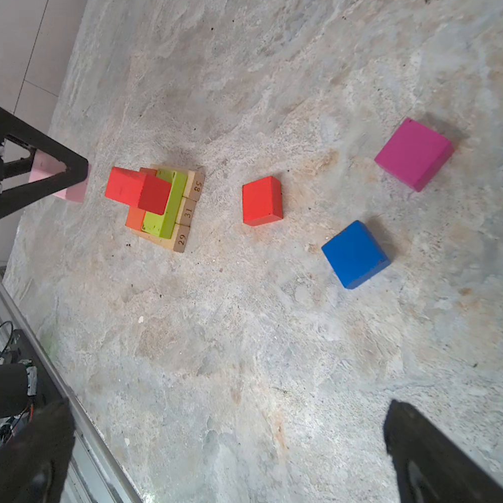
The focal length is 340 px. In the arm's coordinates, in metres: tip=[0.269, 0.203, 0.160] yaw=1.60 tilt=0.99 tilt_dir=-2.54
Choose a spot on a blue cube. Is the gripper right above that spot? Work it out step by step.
Blue cube: pixel (356, 254)
Spot straight below the gripper: (378, 380)
Gap right in the image ~ 0.001 m
Gap up in the image ~ 0.068 m
Image right, in the arm's axes = (cos(yaw), sin(yaw)) = (cos(1.60), sin(1.60)) = (-0.029, 1.000)
Image up, in the arm's axes = (-sin(yaw), cos(yaw)) = (-1.000, -0.029)
Move = gap right * image right + gap up * image up = 0.001 * (-0.029, 1.000) + 0.068 * (-1.000, -0.029) = (-0.068, -0.001) m
Target = tip + move = (0.269, 0.203) + (-0.068, -0.001) = (0.201, 0.202) m
Distance to move = sqrt((-0.068)**2 + (-0.001)**2) = 0.068 m
Lined up (within 0.02 m)? 0.068 >= 0.02, so no
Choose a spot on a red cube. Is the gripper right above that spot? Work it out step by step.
Red cube: pixel (262, 192)
Spot straight below the gripper: (378, 380)
Gap right in the image ~ -0.064 m
Gap up in the image ~ 0.125 m
Image right, in the arm's axes = (cos(yaw), sin(yaw)) = (cos(1.60), sin(1.60)) = (-0.029, 1.000)
Image up, in the arm's axes = (-sin(yaw), cos(yaw)) = (-1.000, -0.029)
Move = gap right * image right + gap up * image up = -0.064 * (-0.029, 1.000) + 0.125 * (-1.000, -0.029) = (-0.123, -0.068) m
Target = tip + move = (0.269, 0.203) + (-0.123, -0.068) = (0.146, 0.135) m
Distance to move = sqrt((-0.123)**2 + (-0.068)**2) = 0.141 m
Lined up (within 0.02 m)? 0.141 >= 0.02, so no
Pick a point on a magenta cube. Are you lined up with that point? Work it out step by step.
Magenta cube: pixel (416, 152)
Spot straight below the gripper: (378, 380)
Gap right in the image ~ 0.043 m
Gap up in the image ~ 0.119 m
Image right, in the arm's axes = (cos(yaw), sin(yaw)) = (cos(1.60), sin(1.60)) = (-0.029, 1.000)
Image up, in the arm's axes = (-sin(yaw), cos(yaw)) = (-1.000, -0.029)
Move = gap right * image right + gap up * image up = 0.043 * (-0.029, 1.000) + 0.119 * (-1.000, -0.029) = (-0.120, 0.040) m
Target = tip + move = (0.269, 0.203) + (-0.120, 0.040) = (0.149, 0.243) m
Distance to move = sqrt((-0.120)**2 + 0.040**2) = 0.126 m
Lined up (within 0.02 m)? 0.126 >= 0.02, so no
